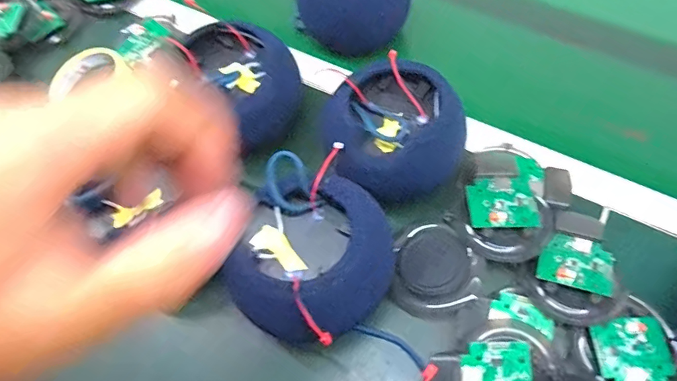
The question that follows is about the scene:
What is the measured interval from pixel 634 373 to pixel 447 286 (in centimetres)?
15.9

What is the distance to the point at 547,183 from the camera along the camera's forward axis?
0.436m

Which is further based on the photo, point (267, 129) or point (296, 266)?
point (267, 129)

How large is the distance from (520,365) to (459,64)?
367 millimetres

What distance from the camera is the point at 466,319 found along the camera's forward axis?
377 millimetres

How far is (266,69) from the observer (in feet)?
1.507

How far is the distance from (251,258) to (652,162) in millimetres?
491

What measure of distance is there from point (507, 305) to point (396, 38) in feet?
1.135

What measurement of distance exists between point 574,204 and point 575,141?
15.9cm

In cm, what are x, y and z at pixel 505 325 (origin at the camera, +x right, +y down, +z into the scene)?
(14.0, 11.3, 37.4)

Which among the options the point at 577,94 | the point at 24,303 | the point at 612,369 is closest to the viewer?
the point at 24,303

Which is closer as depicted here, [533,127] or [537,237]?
[537,237]

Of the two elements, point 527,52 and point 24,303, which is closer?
point 24,303

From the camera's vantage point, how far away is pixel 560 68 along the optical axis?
52.9 cm

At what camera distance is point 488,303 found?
1.268 ft

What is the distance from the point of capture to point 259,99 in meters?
0.457

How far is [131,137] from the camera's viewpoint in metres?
0.153

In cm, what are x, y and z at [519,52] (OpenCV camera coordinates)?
(22.3, -17.0, 54.0)

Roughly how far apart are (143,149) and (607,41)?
550mm

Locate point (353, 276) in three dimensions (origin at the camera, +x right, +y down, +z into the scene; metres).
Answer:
(0.012, 0.065, 0.349)

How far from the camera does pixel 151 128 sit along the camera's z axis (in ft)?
0.513

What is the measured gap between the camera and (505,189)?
0.417 metres

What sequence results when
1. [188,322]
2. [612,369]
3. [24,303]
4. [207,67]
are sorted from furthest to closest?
1. [207,67]
2. [188,322]
3. [612,369]
4. [24,303]
